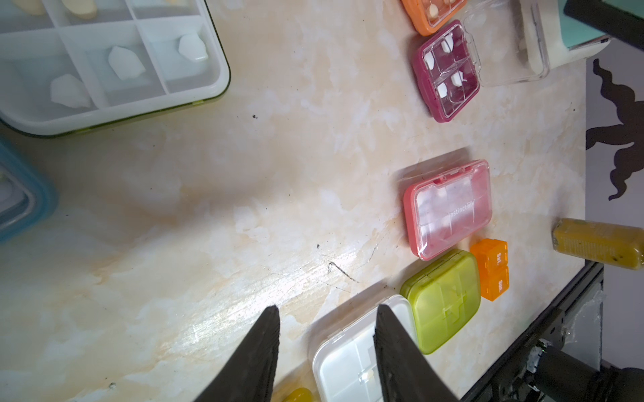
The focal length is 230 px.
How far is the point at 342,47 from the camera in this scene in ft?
0.573

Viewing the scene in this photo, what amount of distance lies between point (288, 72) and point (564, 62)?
33.8cm

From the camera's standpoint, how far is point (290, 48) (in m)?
0.157

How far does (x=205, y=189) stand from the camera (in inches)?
5.48

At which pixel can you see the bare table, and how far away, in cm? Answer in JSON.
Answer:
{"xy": [208, 226], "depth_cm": 14.2}

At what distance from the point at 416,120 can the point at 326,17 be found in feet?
0.377

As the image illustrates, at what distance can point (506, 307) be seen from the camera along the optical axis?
32.0 cm

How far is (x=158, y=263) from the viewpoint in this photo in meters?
0.131

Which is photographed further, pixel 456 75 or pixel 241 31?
pixel 456 75

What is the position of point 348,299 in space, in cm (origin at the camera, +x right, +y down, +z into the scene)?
(2.3, 8.4, 19.5)

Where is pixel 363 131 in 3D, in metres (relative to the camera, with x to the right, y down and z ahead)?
(0.035, -0.050, 0.189)

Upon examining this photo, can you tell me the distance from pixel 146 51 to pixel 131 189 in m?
0.067

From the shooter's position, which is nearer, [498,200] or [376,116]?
[376,116]

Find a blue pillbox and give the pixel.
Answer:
(24, 195)

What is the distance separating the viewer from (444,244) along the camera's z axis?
0.719 ft

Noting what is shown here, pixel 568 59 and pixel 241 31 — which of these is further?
pixel 568 59

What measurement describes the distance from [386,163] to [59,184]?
21.1cm

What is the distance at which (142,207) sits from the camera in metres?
0.126

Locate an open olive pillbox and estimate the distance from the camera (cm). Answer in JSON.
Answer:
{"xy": [104, 69], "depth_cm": 10.4}

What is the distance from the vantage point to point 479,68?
25.4 centimetres
